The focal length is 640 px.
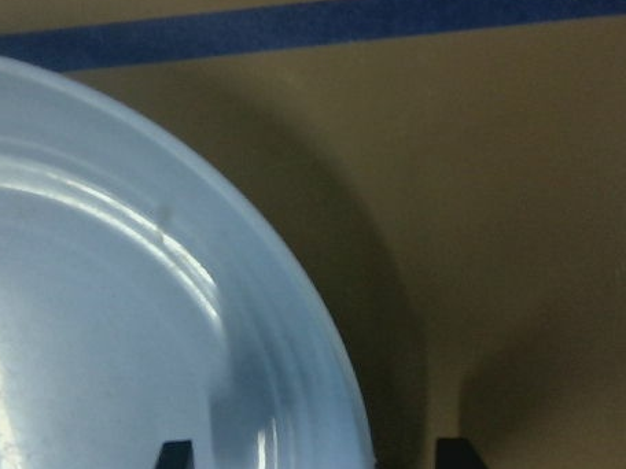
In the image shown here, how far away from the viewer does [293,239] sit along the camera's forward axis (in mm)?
154

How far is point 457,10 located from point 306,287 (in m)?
0.07

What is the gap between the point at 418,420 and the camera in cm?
16.2

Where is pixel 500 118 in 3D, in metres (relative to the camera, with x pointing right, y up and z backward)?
(0.043, 0.027, -0.150)

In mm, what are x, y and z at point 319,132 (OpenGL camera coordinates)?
(1, 24, -151)

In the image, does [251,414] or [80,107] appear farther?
[251,414]

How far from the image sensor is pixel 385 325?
0.16m

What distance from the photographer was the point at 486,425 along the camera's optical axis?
6.38 inches

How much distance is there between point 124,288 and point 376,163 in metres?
0.07

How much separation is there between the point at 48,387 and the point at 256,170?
0.08m

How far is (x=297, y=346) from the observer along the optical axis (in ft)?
0.48

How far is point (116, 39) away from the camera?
14.7 centimetres

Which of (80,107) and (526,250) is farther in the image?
(526,250)

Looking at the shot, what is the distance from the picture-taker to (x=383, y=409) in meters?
0.16

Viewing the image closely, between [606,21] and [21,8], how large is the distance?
0.438ft

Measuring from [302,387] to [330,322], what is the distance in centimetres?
1.9

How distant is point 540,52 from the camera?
148mm

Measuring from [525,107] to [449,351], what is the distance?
6.0 centimetres

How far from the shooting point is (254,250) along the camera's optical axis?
0.464 ft

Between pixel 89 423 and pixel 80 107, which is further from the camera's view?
pixel 89 423

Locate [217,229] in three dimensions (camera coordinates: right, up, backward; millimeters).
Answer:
(-21, 1, -143)
